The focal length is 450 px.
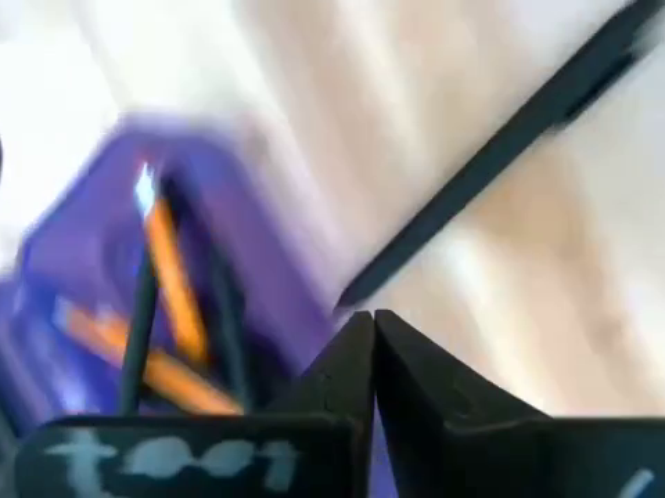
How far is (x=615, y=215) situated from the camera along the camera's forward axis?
13.2 centimetres

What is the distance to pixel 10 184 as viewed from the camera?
0.274 metres

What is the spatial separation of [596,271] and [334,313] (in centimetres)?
9.7

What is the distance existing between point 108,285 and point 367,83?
0.599 feet

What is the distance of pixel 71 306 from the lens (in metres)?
0.237

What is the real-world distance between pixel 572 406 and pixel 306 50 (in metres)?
0.157

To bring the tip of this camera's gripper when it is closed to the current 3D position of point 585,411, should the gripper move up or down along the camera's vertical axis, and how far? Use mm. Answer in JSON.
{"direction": "down", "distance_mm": 36}

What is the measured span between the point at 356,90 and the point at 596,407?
0.448 feet

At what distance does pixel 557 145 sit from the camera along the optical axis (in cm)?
13.4

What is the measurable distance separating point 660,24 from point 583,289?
76 millimetres

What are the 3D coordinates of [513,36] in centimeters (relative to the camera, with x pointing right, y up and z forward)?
(5.3, 6.2, 13.1)

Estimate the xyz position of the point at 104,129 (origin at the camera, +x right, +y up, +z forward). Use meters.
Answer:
(-0.113, 0.059, 0.222)

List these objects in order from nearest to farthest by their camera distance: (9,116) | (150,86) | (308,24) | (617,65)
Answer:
1. (617,65)
2. (308,24)
3. (150,86)
4. (9,116)

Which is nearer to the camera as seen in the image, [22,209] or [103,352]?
[103,352]

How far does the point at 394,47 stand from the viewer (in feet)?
0.484

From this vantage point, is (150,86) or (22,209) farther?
(22,209)

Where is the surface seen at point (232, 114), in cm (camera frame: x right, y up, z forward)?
(-4.1, 5.5, 18.4)

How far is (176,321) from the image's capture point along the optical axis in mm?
203

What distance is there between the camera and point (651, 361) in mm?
138

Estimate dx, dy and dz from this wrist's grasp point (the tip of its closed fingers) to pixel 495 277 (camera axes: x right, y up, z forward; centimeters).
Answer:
(4.5, 1.1, 4.4)

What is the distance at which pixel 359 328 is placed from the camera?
0.093 metres

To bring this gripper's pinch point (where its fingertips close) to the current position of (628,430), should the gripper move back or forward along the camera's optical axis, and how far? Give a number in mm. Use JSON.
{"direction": "back", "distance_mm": 75}

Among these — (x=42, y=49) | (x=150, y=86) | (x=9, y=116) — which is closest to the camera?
(x=150, y=86)

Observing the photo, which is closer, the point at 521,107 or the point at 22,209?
the point at 521,107

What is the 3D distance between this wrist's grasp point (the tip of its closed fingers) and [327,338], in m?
0.086

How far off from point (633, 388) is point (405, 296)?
0.263 ft

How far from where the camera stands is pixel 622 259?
134mm
